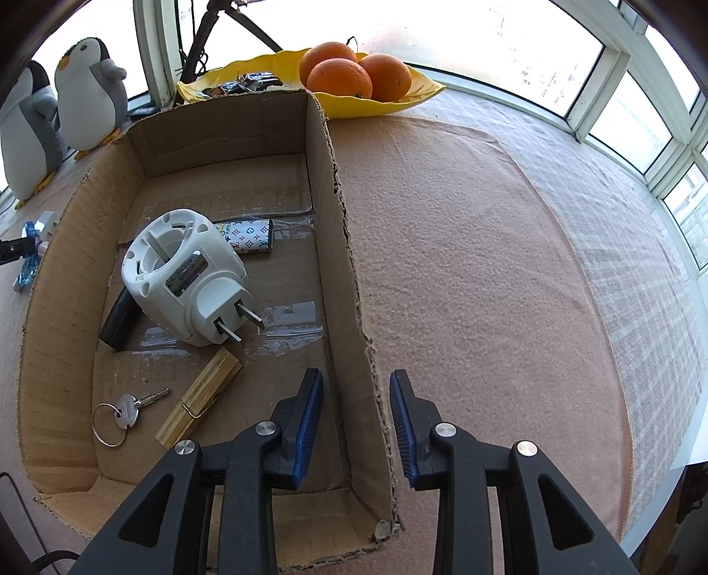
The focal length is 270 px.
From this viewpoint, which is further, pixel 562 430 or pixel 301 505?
pixel 562 430

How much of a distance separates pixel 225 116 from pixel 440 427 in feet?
0.782

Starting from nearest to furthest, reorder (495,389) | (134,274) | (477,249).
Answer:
(134,274) → (495,389) → (477,249)

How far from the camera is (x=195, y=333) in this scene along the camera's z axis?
0.107 metres

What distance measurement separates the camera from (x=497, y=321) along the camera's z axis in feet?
0.520

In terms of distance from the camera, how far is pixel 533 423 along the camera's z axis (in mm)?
133

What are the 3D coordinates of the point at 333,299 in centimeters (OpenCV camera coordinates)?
(-0.9, -0.4, 12.1)

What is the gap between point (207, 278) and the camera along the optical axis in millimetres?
103

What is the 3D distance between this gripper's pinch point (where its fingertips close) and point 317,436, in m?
0.032

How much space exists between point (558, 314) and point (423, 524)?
176mm

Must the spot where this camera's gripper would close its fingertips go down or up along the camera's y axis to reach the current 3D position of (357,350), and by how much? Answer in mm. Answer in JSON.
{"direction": "up", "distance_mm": 23}

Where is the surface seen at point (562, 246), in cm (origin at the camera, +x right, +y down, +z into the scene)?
(20.4, -6.0, 20.2)

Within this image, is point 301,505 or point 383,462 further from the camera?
point 301,505

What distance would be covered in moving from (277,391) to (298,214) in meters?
0.112

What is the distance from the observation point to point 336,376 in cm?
12.7

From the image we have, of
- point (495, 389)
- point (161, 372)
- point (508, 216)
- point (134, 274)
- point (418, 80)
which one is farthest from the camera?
point (418, 80)

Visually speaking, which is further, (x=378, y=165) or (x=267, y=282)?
(x=378, y=165)

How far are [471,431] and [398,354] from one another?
0.200 feet

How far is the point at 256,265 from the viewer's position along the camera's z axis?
0.151 meters

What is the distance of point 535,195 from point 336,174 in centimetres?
24.9

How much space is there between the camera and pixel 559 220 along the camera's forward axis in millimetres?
223

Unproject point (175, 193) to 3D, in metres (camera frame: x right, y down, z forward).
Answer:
(-0.141, -0.092, 0.169)

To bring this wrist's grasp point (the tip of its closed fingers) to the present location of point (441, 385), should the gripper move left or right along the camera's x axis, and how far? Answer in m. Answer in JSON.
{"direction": "right", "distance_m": 0.047}

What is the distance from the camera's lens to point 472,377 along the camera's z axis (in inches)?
5.57

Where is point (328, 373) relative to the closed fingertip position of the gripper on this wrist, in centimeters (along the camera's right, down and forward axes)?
(-1.3, -0.5, 0.1)

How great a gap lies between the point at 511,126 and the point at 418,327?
0.430 m

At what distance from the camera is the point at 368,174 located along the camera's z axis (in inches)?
7.90
